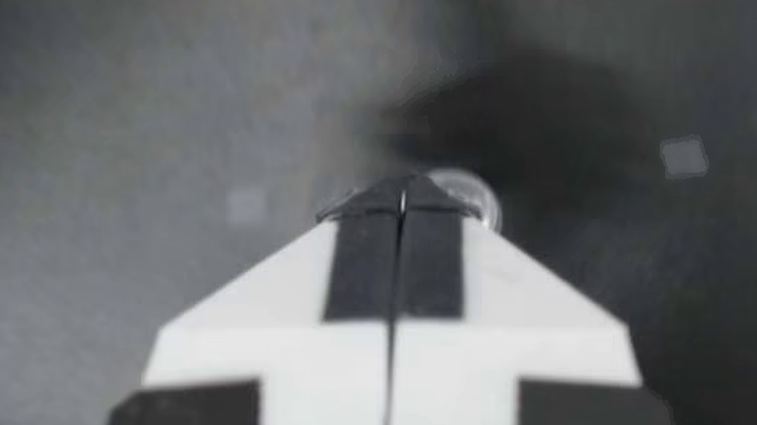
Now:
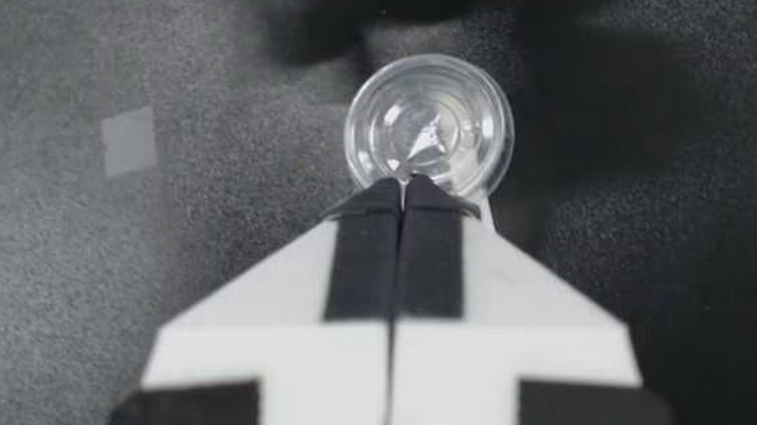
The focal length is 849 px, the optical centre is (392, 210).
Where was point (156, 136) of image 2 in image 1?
[265, 204]
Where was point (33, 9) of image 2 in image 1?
[193, 116]
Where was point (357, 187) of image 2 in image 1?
hidden
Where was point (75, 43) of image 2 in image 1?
[218, 140]
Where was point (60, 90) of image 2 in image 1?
[204, 168]
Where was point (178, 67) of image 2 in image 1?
[287, 165]
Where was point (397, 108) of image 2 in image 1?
hidden
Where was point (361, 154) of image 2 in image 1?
hidden
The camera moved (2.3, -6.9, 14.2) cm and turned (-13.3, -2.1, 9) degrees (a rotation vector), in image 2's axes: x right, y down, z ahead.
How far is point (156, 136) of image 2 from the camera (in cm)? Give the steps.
Match in image 1: (265, 204)
Lens distortion: small
Without the rotation = (265, 204) rotated by (13.3, 2.1, -9) degrees = (279, 23)
Shift in x = 279 − 156 = 123 px
Pixels from centre = 279 − 392 = -113 px
Depth = (focal length × move right − pixels from centre × move ahead) ÷ shift = (849 × 2.3 − (-113) × 14.2) ÷ 123 = (1952.7 − (-1604.6)) ÷ 123 = 3557.3 ÷ 123 = 28.9 cm
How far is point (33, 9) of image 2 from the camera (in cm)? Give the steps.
Match in image 1: (193, 116)
Lens distortion: small
Without the rotation = (193, 116) rotated by (13.3, 2.1, -9) degrees = (188, -58)
Shift in x = 188 − 33 = 155 px
Pixels from centre = 188 − 392 = -204 px
Depth = (focal length × move right − pixels from centre × move ahead) ÷ shift = (849 × 2.3 − (-204) × 14.2) ÷ 155 = (1952.7 − (-2896.8)) ÷ 155 = 4849.5 ÷ 155 = 31.3 cm
